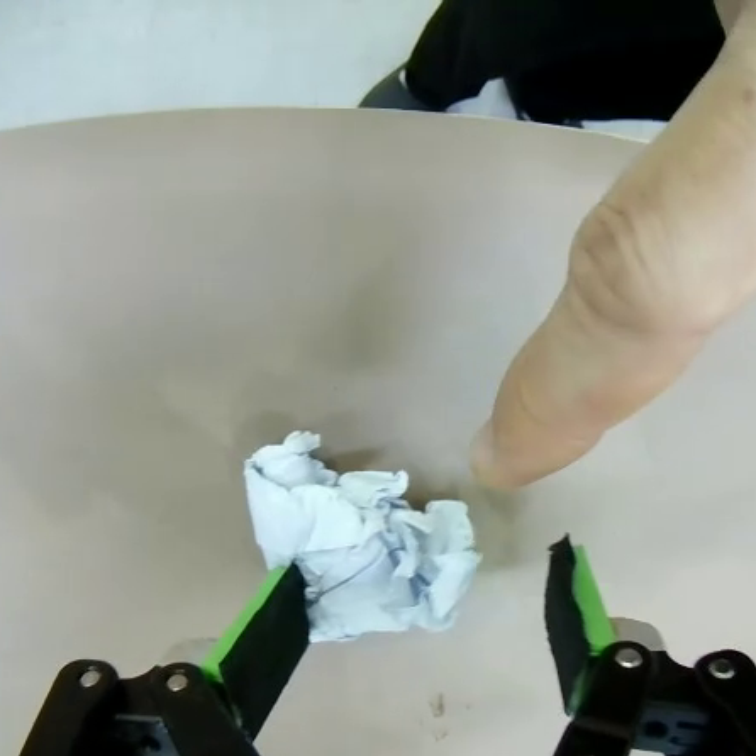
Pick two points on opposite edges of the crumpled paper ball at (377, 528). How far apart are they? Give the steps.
True size: about 5.3 cm
Opposite edges: (258, 543), (471, 518)
Apparent size = sqrt((471 - 258)^2 + (543 - 518)^2) = 214 px
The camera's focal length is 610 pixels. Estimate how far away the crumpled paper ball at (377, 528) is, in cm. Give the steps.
Depth = focal length * true size / apparent size = 610 * 5.3 / 214 = 15.1 cm
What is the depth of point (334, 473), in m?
0.148
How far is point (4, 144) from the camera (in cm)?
11.6
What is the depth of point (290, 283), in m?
0.138
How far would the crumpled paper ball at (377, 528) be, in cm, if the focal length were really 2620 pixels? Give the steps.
Depth = focal length * true size / apparent size = 2620 * 5.3 / 214 = 64.9 cm
